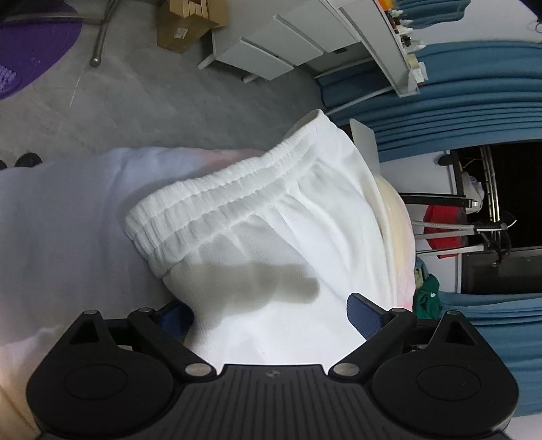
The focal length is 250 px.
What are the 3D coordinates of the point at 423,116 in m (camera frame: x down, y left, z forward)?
(-0.970, -1.220, 1.666)

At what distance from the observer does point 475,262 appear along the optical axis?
1.726 m

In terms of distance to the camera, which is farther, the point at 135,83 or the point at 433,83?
the point at 433,83

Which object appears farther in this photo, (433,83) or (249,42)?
(433,83)

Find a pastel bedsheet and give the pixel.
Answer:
(68, 220)

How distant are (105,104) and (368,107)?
192.7 cm

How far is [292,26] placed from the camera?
0.783 m

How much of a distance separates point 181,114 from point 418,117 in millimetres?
1805

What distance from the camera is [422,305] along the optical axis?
1517mm

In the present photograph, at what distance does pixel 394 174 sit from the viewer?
6.339 feet

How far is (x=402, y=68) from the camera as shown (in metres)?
1.154

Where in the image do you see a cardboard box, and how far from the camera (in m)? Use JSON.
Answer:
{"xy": [186, 26], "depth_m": 0.743}

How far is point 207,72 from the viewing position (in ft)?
3.433

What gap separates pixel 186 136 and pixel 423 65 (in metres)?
1.859

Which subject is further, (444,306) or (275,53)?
(444,306)

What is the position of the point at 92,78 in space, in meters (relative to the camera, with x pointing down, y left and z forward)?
(-0.584, 0.682, 0.618)

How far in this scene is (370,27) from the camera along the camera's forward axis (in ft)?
2.559

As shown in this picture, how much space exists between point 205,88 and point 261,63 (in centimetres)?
29.9

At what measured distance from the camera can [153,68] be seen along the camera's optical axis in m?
0.821

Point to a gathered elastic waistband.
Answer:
(220,200)
